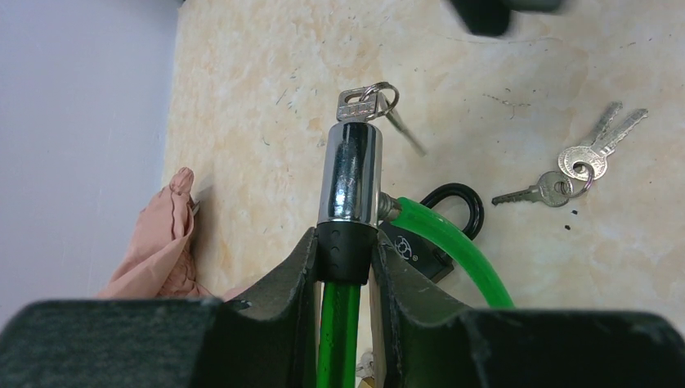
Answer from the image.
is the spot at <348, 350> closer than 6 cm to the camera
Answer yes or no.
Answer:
No.
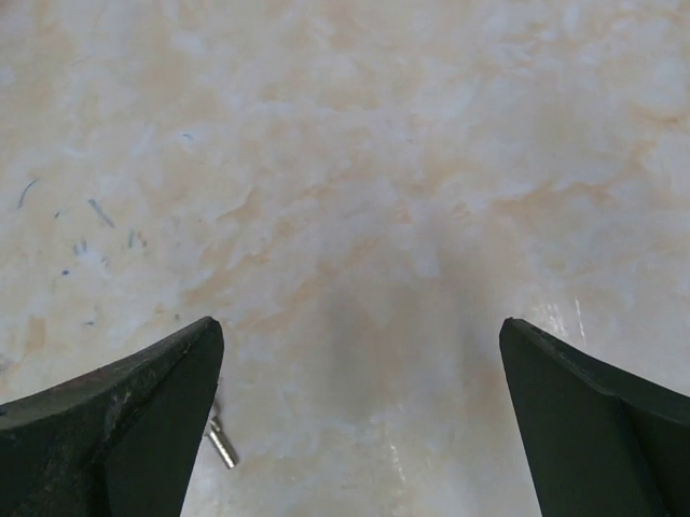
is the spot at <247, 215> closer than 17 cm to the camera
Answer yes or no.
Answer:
No.
